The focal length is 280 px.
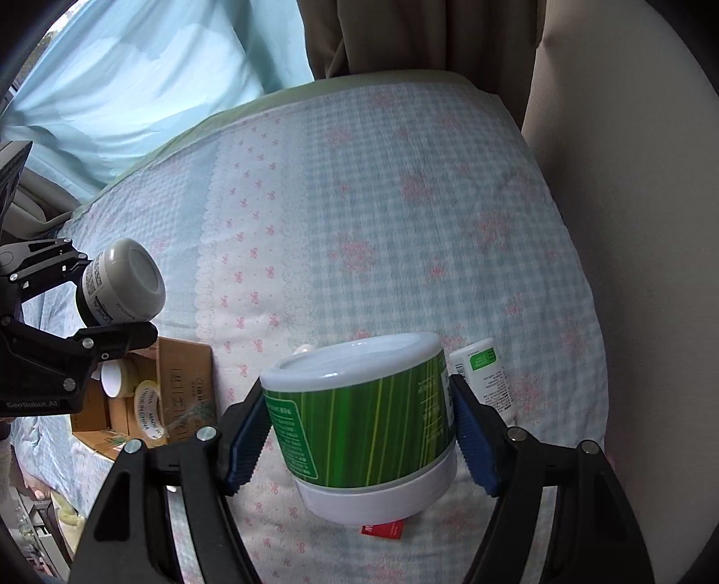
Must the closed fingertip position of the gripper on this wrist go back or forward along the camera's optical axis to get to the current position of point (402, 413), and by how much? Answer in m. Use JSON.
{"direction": "back", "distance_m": 0.056}

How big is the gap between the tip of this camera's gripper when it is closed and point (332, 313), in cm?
18.5

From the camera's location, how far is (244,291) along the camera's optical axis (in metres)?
0.335

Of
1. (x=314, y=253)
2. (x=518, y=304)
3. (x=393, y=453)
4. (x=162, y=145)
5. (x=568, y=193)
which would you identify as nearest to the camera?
(x=393, y=453)

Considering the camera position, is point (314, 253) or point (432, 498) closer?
point (432, 498)

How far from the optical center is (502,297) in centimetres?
27.9

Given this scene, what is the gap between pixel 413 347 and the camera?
81 mm

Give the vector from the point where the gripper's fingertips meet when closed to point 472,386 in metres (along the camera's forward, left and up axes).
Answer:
(0.099, -0.101, -0.035)

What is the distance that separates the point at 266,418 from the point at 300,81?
0.878m

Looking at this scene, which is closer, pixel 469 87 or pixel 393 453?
pixel 393 453

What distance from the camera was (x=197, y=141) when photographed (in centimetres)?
44.2

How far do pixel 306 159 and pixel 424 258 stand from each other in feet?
0.780

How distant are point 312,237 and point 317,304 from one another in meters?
0.087

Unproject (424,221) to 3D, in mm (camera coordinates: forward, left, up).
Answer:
(314, -77, 103)

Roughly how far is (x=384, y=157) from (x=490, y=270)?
8.33 inches

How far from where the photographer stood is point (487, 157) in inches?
12.81

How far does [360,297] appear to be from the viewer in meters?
0.307

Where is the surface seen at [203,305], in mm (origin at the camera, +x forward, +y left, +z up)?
(342, 219, 2)

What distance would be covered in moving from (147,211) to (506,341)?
2.169 feet

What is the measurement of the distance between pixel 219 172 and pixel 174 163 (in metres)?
0.182

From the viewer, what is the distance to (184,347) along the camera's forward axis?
0.897 ft

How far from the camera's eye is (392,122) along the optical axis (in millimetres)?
361

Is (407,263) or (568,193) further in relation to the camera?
(568,193)

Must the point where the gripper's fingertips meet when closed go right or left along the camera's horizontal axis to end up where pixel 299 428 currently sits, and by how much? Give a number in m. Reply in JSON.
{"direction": "left", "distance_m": 0.019}

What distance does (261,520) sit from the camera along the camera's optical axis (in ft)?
0.855

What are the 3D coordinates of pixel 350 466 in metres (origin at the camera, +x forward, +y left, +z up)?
(0.070, 0.003, -0.046)

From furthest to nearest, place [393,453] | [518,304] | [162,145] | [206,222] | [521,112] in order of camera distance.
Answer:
[162,145] → [521,112] → [206,222] → [518,304] → [393,453]
